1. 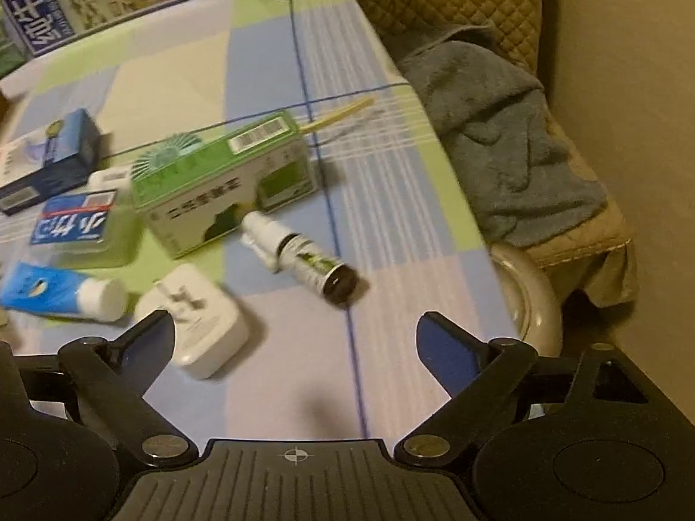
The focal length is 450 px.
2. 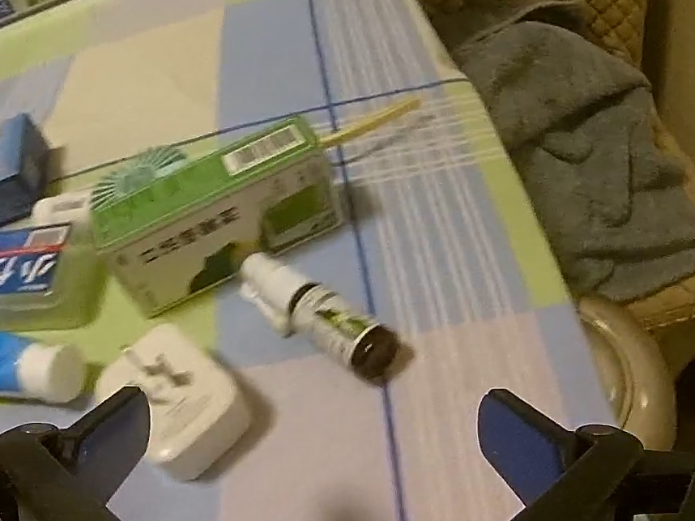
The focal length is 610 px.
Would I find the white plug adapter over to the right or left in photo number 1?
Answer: left
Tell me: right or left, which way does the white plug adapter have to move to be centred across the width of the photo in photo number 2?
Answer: right
